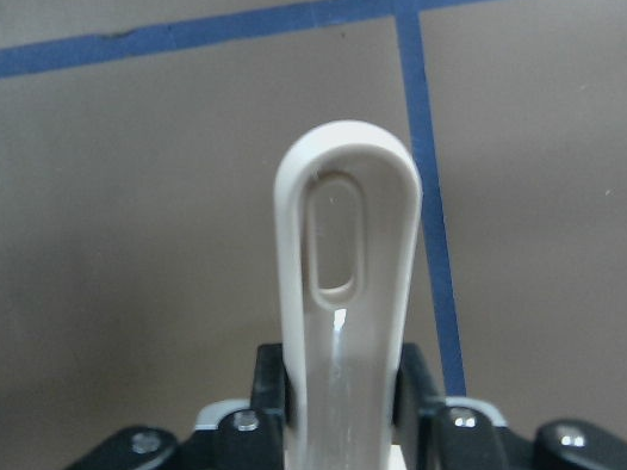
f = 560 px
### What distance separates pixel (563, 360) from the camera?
about 10.3 in

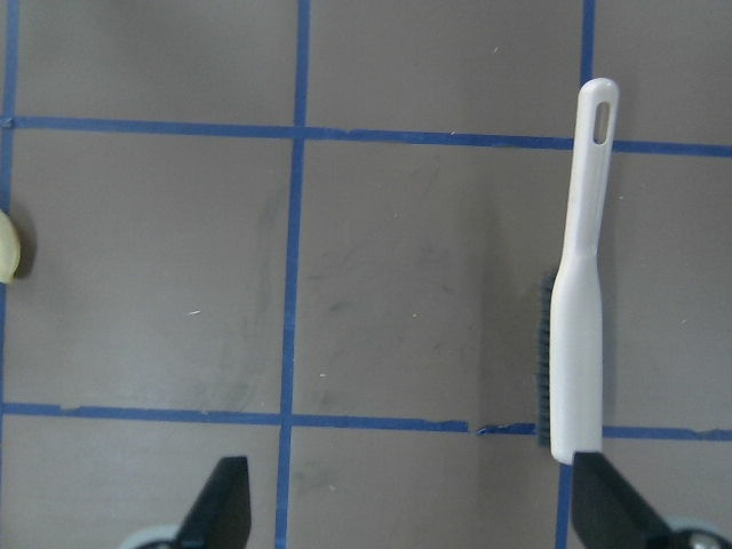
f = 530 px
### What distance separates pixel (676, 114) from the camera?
about 17.3 in

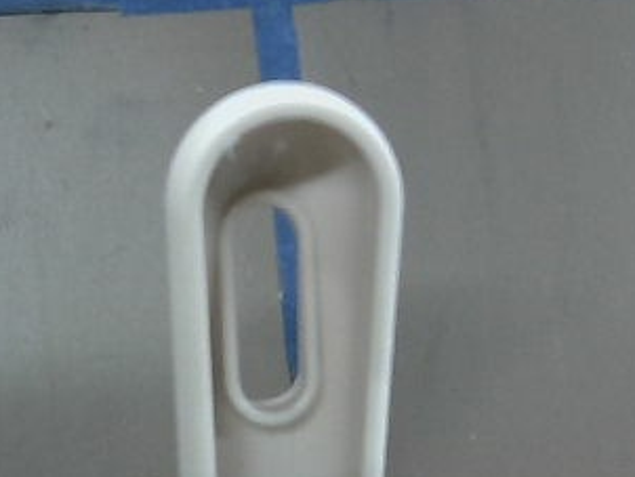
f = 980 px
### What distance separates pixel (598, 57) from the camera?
about 10.3 in

